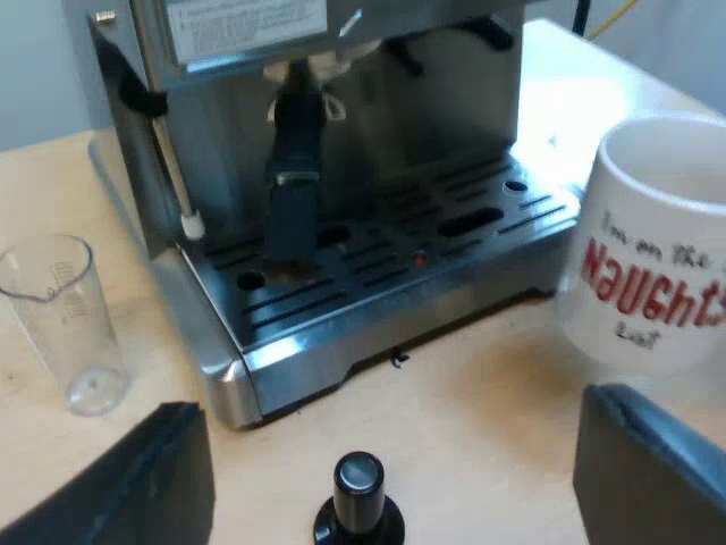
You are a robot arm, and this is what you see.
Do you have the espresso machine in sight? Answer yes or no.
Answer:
Yes
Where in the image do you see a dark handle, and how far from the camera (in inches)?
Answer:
(x=295, y=170), 12 inches
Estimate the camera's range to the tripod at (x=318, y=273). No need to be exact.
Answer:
I'd need a view that shows the tripod, and this one doesn't.
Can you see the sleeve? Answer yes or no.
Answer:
No
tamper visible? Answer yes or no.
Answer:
Yes
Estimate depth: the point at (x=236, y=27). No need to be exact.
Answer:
11 inches
